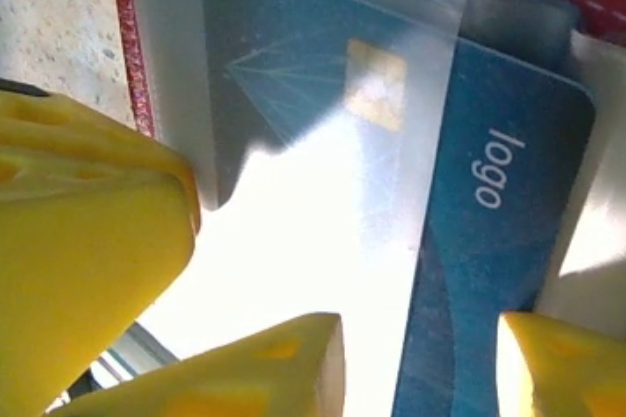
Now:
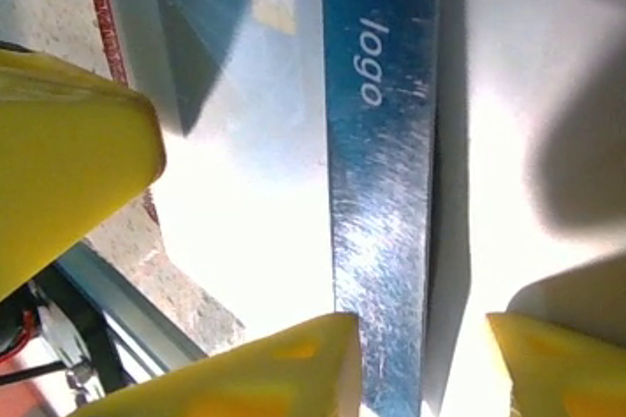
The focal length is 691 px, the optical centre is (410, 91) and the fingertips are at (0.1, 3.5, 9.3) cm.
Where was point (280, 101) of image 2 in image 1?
[365, 186]
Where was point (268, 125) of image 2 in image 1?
[339, 203]
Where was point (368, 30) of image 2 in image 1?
[498, 142]
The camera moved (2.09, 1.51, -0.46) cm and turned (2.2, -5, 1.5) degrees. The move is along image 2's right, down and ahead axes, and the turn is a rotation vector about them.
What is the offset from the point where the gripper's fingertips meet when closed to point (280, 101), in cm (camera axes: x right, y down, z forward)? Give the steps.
Same point in image 1: (365, 186)
Lens distortion: small
Corrected for the turn = (365, 186) rotated by (-2.2, 5, -1.5) degrees = (428, 213)
Shift in x = 428 − 280 = 148 px
Pixels from centre = 428 − 410 = 18 px
Depth = (focal length × move right − pixels from centre × move ahead) / shift = (691 × 2.09 − 18 × (-0.46)) / 148 = (1444.19 − (-8.28)) / 148 = 1452.47 / 148 = 9.8 cm
Right of the camera = (x − centre x) × depth / focal length = (280 − 410) × 9.8 / 691 = -1.8 cm
Down from the camera = (y − centre y) × depth / focal length = (101 − 91) × 9.8 / 691 = 0.1 cm
Offset = (right, down, depth) − fingertips = (-1.8, 0.1, 9.8) − (0.1, 3.5, 9.3) = (-1.9, -3.4, 0.5) cm
Between the fingers? no
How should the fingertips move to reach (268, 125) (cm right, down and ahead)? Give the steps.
Same point in image 1: (339, 203)
Lens distortion: small
Corrected for the turn = (339, 203) rotated by (-2.2, 5, -1.5) degrees = (403, 231)
Shift in x = 403 − 268 = 135 px
Pixels from centre = 403 − 410 = -7 px
Depth = (focal length × move right − pixels from centre × move ahead) / shift = (691 × 2.09 − (-7) × (-0.46)) / 135 = (1444.19 − 3.22) / 135 = 1440.97 / 135 = 10.7 cm
Right of the camera = (x − centre x) × depth / focal length = (268 − 410) × 10.7 / 691 = -2.2 cm
Down from the camera = (y − centre y) × depth / focal length = (125 − 91) × 10.7 / 691 = 0.5 cm
Offset = (right, down, depth) − fingertips = (-2.2, 0.5, 10.7) − (0.1, 3.5, 9.3) = (-2.3, -3.0, 1.4) cm
Between the fingers? no
